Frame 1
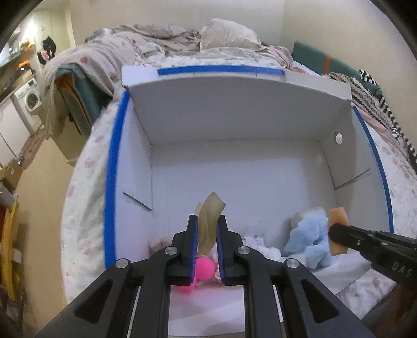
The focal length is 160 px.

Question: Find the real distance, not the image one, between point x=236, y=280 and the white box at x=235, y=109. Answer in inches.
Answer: About 7.5 in apart.

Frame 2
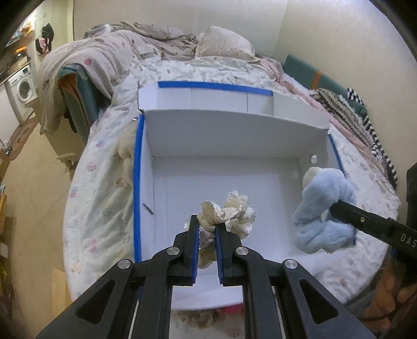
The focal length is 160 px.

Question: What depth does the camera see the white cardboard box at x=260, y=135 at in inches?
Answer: Depth: 10.0 in.

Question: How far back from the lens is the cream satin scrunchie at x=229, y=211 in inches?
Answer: That's 4.2 in.

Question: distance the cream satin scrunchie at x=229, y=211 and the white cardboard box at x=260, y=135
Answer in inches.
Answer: About 7.5 in apart.

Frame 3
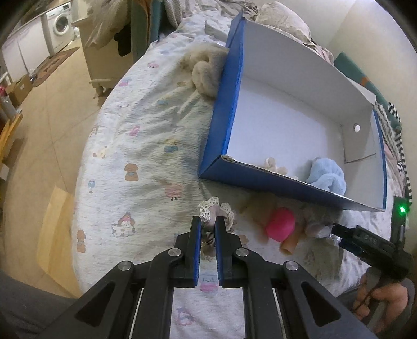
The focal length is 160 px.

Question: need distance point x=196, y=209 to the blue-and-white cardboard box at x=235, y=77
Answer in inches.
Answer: My estimate is 6.1 in.

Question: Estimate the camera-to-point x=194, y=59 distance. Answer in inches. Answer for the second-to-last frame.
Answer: 31.1 in from the camera.

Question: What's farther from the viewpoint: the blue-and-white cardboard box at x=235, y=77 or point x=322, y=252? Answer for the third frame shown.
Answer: Point x=322, y=252 sits farther back.

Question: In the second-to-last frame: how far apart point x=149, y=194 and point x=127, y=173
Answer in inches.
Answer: Roughly 2.9 in in a straight line.

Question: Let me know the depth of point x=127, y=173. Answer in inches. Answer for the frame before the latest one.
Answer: The camera is 10.3 in from point x=127, y=173.

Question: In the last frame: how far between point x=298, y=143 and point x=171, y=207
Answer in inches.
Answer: Just about 9.6 in.

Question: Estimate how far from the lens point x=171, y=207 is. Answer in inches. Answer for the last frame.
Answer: It's roughly 7.5 in from the lens.

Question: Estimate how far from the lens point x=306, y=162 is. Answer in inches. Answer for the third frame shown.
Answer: 10.3 in, roughly.

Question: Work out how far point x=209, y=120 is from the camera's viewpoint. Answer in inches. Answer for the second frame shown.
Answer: I'd say 8.3 in.

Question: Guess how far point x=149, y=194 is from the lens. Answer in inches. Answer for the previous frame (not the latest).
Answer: Somewhere near 8.9 in.

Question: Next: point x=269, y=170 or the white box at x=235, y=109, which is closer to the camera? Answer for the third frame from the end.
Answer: That's the white box at x=235, y=109.

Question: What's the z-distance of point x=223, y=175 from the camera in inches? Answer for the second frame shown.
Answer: Close to 11.8 in.

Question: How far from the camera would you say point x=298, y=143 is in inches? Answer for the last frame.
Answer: Point x=298, y=143 sits about 10.5 in away.

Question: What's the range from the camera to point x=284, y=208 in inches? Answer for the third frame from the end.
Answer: About 8.6 in from the camera.

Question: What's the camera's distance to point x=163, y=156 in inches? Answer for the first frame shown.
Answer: Looks like 9.7 in.

